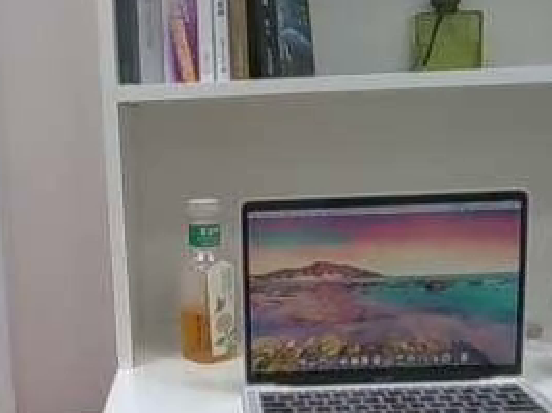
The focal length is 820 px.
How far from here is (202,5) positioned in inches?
39.80

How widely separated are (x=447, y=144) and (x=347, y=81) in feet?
1.056

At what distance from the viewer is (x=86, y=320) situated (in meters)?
1.218

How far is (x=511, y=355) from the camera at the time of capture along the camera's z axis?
35.54 inches

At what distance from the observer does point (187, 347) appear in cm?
101.8

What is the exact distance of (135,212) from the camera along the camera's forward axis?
1163 millimetres

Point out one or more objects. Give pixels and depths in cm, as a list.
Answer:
- laptop (393,322): 88.6 cm

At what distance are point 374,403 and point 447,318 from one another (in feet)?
0.428

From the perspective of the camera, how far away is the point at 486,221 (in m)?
0.882

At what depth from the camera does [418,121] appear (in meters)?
1.226

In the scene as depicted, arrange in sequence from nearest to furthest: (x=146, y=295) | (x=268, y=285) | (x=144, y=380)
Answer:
1. (x=268, y=285)
2. (x=144, y=380)
3. (x=146, y=295)

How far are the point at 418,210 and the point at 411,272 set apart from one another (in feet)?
0.222

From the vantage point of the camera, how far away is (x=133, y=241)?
3.509 ft

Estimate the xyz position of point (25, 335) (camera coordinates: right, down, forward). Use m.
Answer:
(-0.383, 0.197, 1.213)

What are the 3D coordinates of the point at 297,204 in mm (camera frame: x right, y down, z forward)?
(20, -1, 846)

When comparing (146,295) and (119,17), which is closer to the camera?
(119,17)

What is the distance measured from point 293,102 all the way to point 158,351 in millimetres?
406

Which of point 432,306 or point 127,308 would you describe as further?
point 127,308
